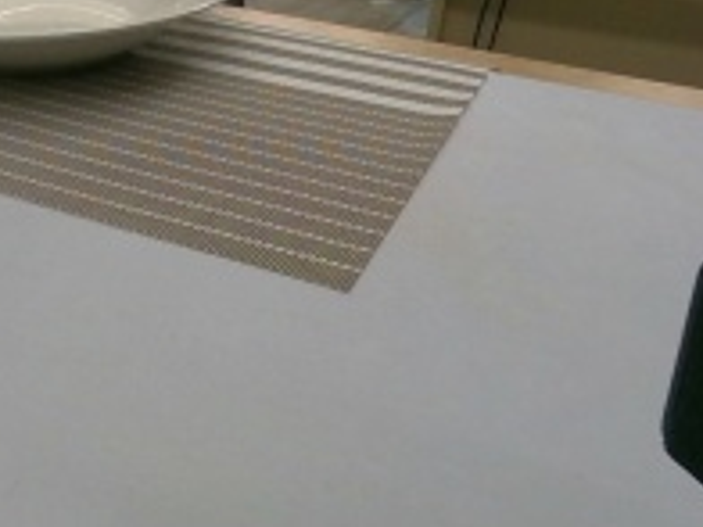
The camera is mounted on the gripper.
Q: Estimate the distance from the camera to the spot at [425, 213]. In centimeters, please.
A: It's about 28.4 cm away.
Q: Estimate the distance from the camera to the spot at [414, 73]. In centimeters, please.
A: It's about 40.1 cm away.
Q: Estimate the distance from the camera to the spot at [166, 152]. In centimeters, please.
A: It's about 30.1 cm away.
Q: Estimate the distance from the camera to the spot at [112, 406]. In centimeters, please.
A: It's about 18.5 cm away.
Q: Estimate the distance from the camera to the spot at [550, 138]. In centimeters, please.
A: It's about 35.1 cm away.
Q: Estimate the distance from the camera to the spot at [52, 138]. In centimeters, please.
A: It's about 30.3 cm away.
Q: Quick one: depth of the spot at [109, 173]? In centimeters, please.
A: The spot at [109, 173] sits about 28.2 cm away.
